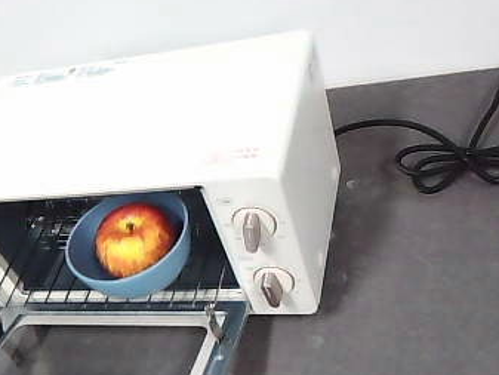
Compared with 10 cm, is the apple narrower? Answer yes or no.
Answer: yes
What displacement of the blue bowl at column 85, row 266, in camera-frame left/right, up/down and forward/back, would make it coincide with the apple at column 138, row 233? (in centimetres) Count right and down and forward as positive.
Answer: [+5.3, -2.8, -3.4]
